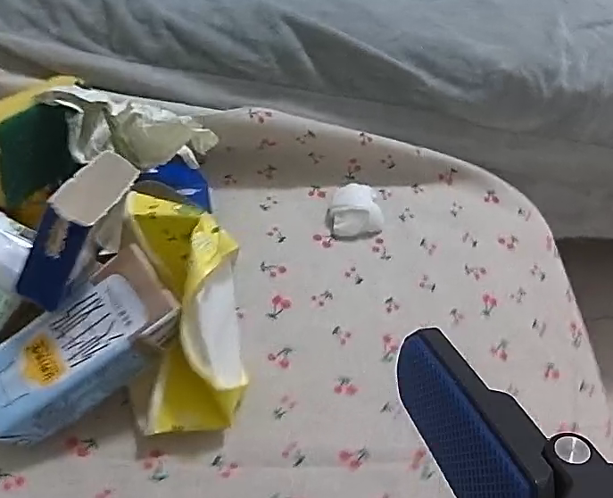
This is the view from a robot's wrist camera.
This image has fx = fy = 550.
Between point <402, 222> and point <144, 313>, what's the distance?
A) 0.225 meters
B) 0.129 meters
A
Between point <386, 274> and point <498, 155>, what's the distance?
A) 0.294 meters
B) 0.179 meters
B
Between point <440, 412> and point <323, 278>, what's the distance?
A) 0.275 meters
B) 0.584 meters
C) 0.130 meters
A
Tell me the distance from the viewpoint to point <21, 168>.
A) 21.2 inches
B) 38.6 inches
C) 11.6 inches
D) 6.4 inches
C
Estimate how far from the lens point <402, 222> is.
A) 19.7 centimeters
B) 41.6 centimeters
B
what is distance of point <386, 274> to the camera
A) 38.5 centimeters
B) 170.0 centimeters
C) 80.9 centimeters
A
